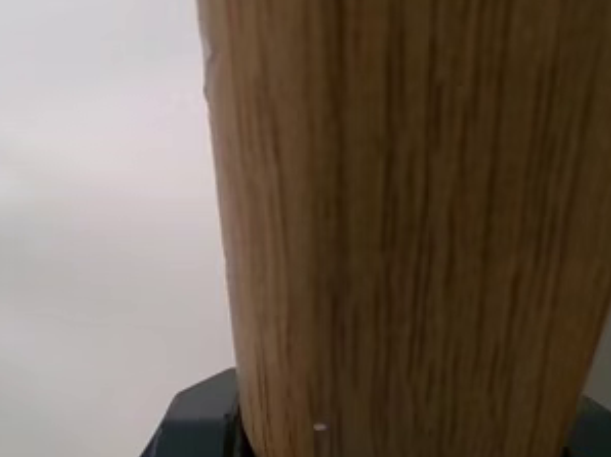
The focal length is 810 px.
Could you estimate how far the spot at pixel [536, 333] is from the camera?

59 mm

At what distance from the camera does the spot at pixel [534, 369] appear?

60 mm

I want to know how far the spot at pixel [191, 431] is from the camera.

71 mm

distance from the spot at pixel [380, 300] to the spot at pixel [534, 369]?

13 mm

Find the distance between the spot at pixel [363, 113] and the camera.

52 mm

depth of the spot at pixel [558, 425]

63 mm

